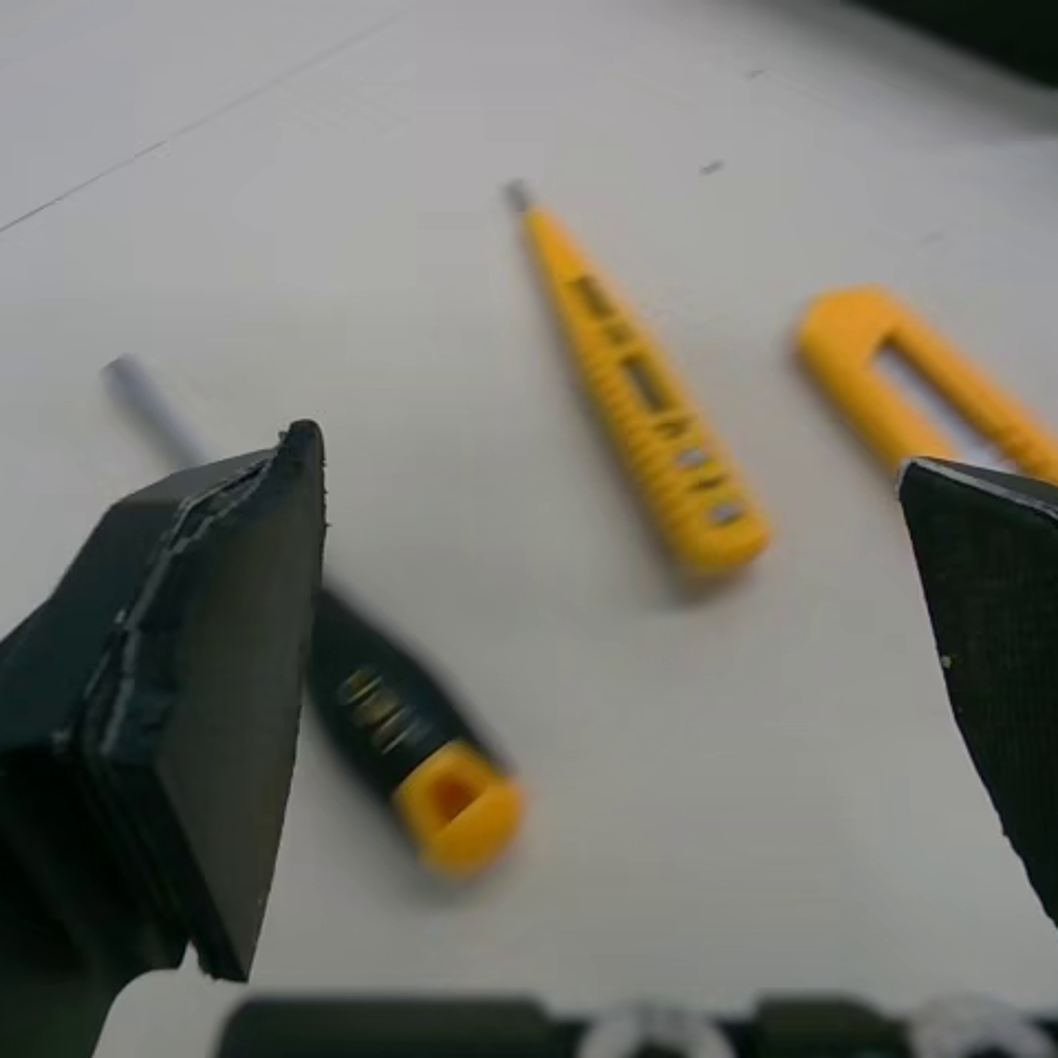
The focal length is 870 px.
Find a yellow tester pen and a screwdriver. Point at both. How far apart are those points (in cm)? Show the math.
Yellow tester pen: at (713, 523), depth: about 18.9 cm
Screwdriver: at (397, 728), depth: about 16.5 cm
Difference in the image plane: about 7.5 cm
Depth difference = 18.9 - 16.5 = 2.4 cm
Straight-line distance = sqrt(difference in the image plane^2 + depth difference^2) = sqrt(7.5^2 + 2.4^2) = 7.9 cm
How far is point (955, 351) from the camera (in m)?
0.220
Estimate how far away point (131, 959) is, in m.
0.064
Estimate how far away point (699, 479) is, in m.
0.198
